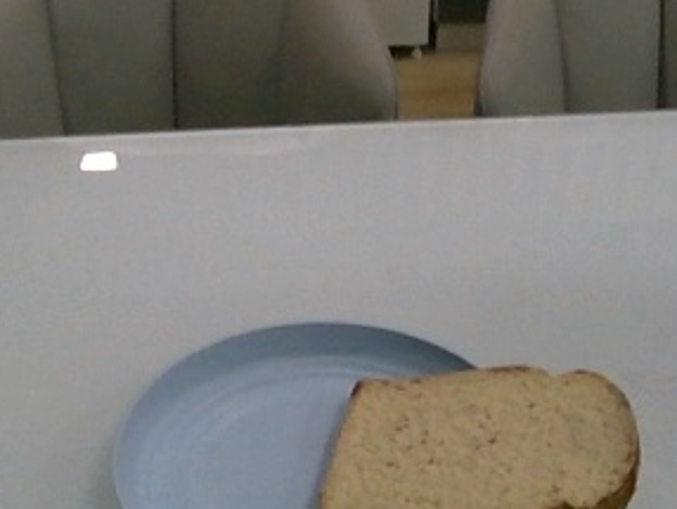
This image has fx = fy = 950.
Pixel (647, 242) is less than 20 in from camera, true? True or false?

False

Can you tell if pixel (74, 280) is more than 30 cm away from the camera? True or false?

True

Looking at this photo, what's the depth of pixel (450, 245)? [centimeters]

About 66.9 cm

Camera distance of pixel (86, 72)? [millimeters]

About 1015 mm

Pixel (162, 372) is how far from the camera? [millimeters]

About 497 mm

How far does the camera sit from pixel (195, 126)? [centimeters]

About 105.3 cm

